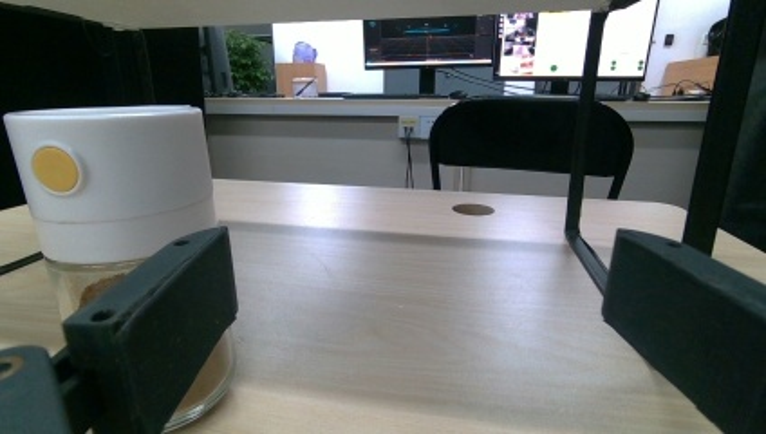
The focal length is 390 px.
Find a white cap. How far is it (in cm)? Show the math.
Location: (112, 163)
Endpoints: (103, 110), (120, 259)
Size in pixels = sqrt((120 - 103)**2 + (259 - 110)**2) = 150 px
Actual size ~ 4.8 cm
Depth = focal length * actual size / size in pixels = 390 * 4.8 / 150 = 12.5 cm
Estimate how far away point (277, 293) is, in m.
0.28
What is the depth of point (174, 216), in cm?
13.9
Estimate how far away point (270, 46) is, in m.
4.53
